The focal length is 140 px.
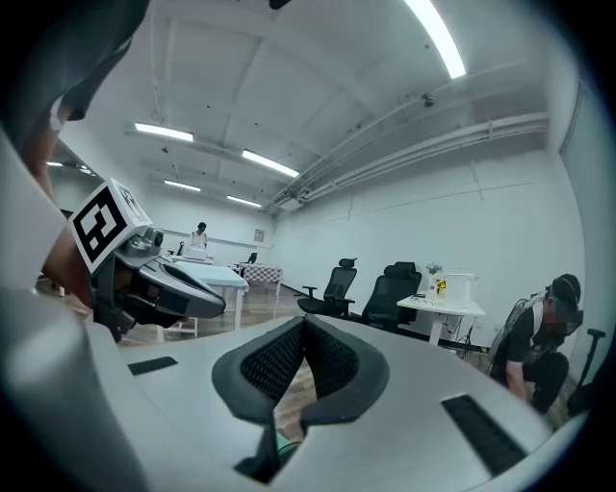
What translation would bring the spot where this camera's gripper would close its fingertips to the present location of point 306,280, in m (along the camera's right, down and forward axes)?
(0.036, 0.971, 4.027)

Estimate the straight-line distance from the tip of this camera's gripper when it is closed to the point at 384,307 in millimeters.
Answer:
1558

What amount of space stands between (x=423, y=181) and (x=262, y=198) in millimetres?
5094

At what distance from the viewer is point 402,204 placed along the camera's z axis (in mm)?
2238

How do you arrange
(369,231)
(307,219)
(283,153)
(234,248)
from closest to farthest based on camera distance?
(369,231)
(283,153)
(307,219)
(234,248)

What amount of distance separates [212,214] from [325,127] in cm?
498.3

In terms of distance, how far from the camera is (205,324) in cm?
159.5

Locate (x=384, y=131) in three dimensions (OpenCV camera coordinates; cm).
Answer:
(150.0, -216.5, 213.9)

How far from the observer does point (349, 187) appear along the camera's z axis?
3.37 meters

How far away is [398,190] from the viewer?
7.616ft

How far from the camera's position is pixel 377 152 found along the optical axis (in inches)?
103.21

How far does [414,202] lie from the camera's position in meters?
2.07

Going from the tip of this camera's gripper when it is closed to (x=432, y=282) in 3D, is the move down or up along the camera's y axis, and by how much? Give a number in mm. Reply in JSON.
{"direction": "down", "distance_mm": 403}

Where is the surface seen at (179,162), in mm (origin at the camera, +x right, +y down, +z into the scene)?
(-3935, -2569, 3320)

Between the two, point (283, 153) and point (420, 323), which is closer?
point (420, 323)

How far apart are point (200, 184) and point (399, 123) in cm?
580.9

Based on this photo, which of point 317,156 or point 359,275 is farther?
point 317,156

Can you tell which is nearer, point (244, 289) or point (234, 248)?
point (244, 289)

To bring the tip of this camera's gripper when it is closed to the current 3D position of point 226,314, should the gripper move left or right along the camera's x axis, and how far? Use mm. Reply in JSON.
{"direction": "left", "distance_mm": 1275}

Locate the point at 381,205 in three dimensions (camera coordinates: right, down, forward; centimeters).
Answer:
(148.6, -77.8, 259.8)

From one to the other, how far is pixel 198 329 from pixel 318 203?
410.5 cm

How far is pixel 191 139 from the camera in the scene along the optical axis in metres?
1.81

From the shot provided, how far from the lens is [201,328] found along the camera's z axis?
1469mm

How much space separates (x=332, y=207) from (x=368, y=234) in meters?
1.41

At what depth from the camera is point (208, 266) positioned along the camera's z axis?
185.4 cm

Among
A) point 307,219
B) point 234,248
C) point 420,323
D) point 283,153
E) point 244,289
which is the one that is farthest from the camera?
point 234,248

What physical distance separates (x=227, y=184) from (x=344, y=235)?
4259mm
